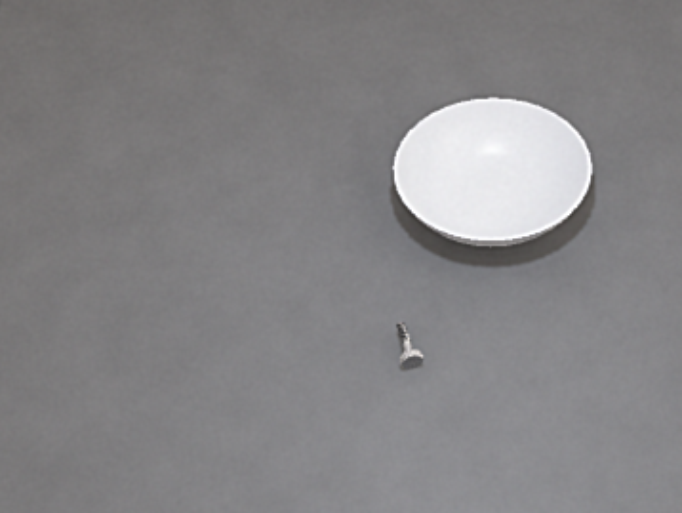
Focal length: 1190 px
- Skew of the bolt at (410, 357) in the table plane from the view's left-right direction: 78 degrees
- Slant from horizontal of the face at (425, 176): 41 degrees
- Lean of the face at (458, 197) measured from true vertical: 89 degrees
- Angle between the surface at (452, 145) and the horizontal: 43 degrees
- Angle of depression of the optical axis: 50 degrees
